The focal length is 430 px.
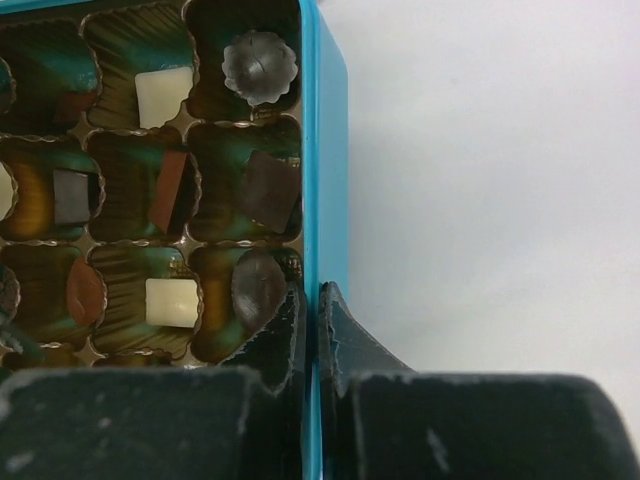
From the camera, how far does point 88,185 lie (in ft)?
0.631

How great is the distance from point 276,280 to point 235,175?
5.1 centimetres

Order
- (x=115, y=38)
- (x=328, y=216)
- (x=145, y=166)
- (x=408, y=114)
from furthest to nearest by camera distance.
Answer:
1. (x=408, y=114)
2. (x=145, y=166)
3. (x=115, y=38)
4. (x=328, y=216)

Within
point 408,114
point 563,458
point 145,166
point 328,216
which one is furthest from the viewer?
point 408,114

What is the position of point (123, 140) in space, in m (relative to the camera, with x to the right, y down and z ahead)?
(-0.084, -0.042, 0.183)

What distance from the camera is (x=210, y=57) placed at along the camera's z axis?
170mm

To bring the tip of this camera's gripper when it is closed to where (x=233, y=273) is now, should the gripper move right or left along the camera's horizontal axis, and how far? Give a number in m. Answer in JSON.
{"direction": "left", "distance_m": 0.033}

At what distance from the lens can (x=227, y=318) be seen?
18.0 centimetres

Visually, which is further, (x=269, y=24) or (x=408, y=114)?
(x=408, y=114)

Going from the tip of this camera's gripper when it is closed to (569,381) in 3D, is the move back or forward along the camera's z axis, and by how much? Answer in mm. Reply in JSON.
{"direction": "back", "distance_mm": 115}

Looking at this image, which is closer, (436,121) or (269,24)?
(269,24)

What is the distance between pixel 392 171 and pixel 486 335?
132 millimetres

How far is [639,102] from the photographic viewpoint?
12.55 inches

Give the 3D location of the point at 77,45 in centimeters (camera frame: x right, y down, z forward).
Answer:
(-10.0, -8.0, 17.6)

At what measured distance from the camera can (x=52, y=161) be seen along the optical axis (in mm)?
191

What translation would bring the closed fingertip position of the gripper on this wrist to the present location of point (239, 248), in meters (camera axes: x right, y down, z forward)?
(-0.031, -0.014, 0.028)

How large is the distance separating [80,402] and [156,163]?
179mm

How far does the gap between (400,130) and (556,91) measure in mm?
121

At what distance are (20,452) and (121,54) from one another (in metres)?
0.186

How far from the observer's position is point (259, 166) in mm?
182

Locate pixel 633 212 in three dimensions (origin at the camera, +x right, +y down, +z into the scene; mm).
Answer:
(232, -20, 318)

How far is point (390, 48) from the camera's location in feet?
0.955

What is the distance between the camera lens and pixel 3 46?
0.172 m

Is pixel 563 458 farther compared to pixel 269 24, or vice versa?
pixel 269 24

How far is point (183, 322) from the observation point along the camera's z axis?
0.192 meters

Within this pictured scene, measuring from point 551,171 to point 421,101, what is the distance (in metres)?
0.107

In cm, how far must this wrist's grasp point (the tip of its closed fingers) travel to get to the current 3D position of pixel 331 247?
1.8
